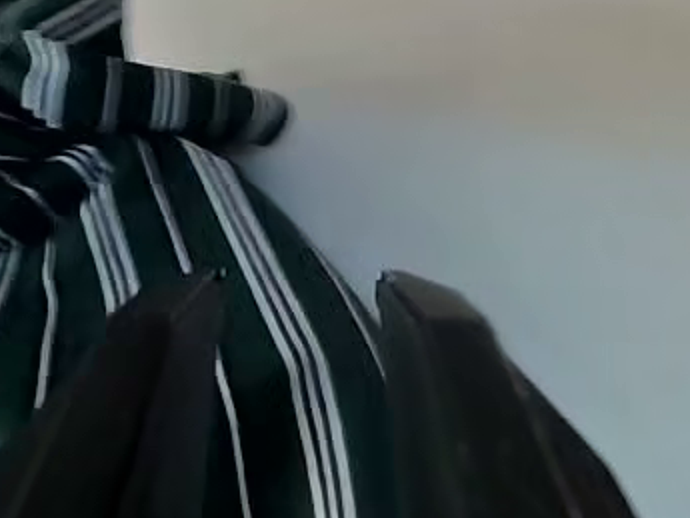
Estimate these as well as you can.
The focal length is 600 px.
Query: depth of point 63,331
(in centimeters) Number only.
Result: 15.6
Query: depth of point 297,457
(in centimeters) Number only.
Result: 14.8
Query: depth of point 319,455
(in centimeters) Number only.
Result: 14.8
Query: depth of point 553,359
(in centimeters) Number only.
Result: 17.6
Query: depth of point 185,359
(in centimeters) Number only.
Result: 7.3
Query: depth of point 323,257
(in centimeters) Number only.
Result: 20.0
